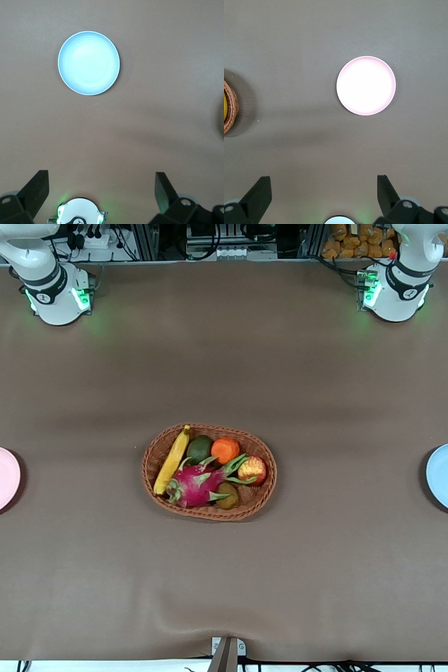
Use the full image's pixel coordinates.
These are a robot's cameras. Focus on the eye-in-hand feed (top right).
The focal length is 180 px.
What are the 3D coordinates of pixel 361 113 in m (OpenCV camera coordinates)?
(0.089, 0.006, 0.623)

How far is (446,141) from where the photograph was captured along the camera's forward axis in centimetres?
65.1

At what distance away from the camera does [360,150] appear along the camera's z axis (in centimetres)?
67.2

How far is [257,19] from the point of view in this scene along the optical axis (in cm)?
60.4

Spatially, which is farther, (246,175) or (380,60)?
(246,175)

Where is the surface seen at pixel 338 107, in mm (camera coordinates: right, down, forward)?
(9, -17, 645)

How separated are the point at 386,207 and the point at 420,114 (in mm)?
583

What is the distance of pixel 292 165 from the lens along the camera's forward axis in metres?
0.695

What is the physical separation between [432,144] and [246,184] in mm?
737

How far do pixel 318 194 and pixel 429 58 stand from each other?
0.642 m

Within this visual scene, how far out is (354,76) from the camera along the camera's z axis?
0.614 m

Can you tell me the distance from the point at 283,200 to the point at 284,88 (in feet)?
1.475

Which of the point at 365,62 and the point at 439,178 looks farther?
the point at 439,178

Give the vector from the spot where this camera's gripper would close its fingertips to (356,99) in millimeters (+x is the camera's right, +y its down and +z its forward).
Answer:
(82, -103, 463)

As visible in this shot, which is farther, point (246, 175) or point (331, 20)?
point (246, 175)

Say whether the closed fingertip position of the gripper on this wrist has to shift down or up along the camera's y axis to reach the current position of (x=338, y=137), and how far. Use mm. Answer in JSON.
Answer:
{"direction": "down", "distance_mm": 35}

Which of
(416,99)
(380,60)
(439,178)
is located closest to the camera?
(380,60)

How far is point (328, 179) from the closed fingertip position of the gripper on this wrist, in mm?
572

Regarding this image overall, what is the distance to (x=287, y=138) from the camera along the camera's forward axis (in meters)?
0.676

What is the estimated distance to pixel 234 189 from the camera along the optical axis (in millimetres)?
725

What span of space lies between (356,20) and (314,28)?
0.143 m

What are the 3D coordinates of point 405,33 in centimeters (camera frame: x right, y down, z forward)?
(23.0, -25.7, 59.1)

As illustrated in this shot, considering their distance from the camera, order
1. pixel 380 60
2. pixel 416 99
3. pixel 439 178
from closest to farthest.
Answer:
pixel 380 60, pixel 416 99, pixel 439 178

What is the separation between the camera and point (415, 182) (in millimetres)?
685

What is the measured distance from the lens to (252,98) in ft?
2.146

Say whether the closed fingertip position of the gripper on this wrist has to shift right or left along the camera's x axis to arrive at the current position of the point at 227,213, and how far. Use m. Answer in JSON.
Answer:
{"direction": "left", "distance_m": 0.049}

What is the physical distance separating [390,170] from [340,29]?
53.7cm
